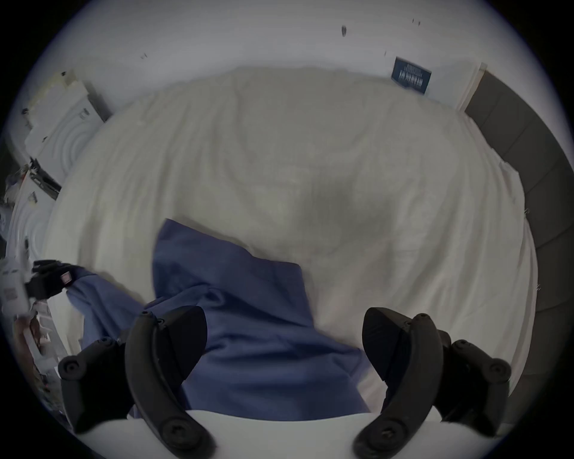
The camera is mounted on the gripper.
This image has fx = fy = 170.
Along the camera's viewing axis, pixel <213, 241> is 15.4 centimeters out.
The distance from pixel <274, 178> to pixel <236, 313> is 14.8 centimeters.
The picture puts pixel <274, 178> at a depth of 19.0 centimeters.
